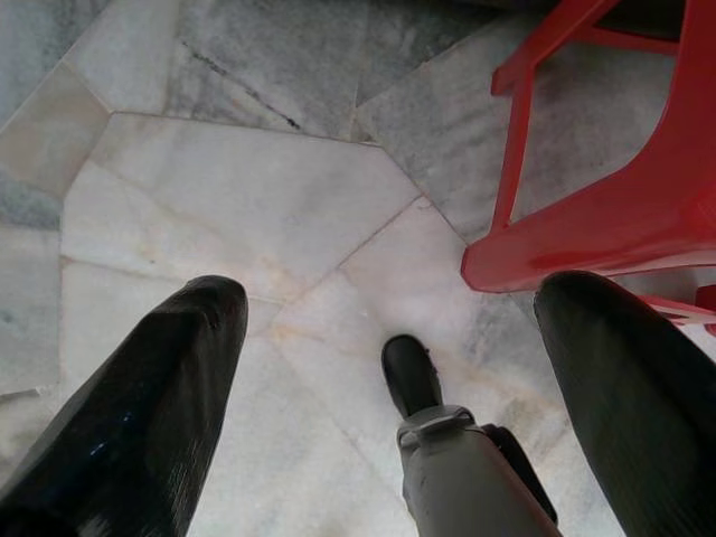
Does point column 209, row 64 sit beyond the 200cm mark from the camera? Return JSON. -> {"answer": false}
Point column 276, row 424 — depth in centimetres? Return JSON. -> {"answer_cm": 66.2}
Estimate, in the real 3D scene, the distance from point column 209, row 64 to point column 63, row 184. (in centimetres) Return JSON. -> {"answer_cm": 28.5}
does the camera sit more than 30cm from point column 282, row 470
Return JSON. -> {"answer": true}
Which lies at a shorter distance from the camera: point column 329, row 294 or point column 609, row 310? Return JSON. -> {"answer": "point column 609, row 310"}
If I'm looking through this camera, how far away is point column 63, row 184 in centimetres? Return JSON. -> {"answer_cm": 68.4}
Would you say point column 488, row 383 sits under 90cm away from the camera? Return JSON. -> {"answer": true}
Measure how far point column 276, row 424 and point column 329, row 294 are from each other. (in centimetres) Return JSON. -> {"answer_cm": 20.2}
